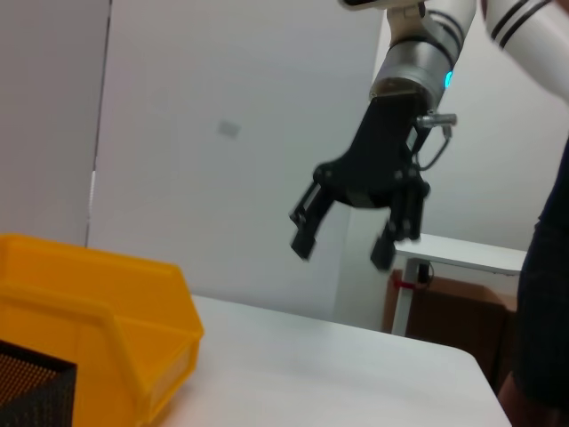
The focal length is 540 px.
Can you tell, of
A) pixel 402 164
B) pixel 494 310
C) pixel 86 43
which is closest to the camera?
pixel 402 164

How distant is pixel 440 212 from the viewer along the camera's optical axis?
254.6 centimetres

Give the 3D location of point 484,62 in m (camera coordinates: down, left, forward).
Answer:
(-0.690, -0.924, 2.461)

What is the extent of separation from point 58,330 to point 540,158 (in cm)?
254.5

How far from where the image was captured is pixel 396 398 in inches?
23.46

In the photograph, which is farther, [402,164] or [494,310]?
[494,310]

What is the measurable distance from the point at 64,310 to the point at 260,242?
0.449 meters

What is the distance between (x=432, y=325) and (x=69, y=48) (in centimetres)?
204.9

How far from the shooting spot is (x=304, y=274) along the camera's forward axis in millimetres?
831

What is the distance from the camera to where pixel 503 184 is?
2531mm

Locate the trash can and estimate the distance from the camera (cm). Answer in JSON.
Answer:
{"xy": [99, 311], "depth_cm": 39.1}

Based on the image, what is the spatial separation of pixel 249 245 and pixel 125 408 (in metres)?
0.438

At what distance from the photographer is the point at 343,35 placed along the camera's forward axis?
773 mm

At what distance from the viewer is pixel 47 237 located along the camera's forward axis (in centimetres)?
72.2

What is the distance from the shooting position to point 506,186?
8.310 ft

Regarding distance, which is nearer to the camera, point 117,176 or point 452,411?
point 452,411

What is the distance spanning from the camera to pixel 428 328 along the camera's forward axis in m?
2.384

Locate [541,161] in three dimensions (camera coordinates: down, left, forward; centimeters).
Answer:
(-25.1, -121.2, 252.0)
